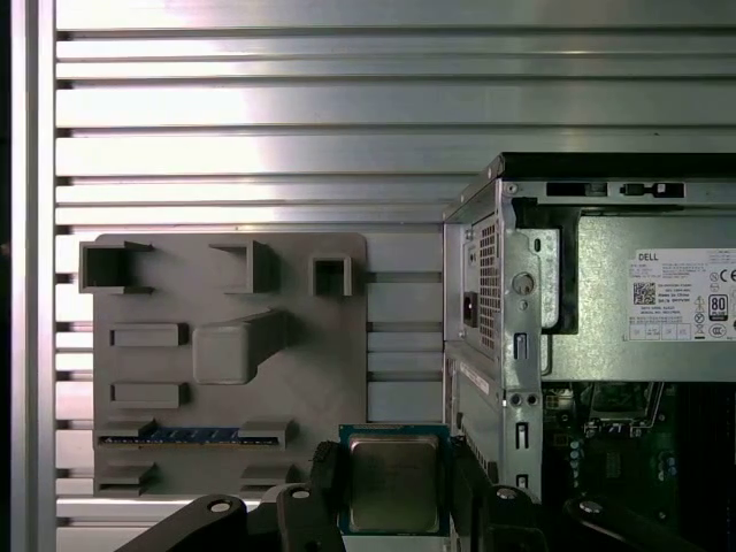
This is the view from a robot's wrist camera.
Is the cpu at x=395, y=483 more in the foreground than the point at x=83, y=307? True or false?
true
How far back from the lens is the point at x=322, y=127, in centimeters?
36.8 cm
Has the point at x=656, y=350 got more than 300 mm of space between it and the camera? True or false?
false
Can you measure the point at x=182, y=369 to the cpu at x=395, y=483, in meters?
0.266 m
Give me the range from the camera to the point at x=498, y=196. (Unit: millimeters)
202 mm
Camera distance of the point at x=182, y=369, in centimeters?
36.1 cm
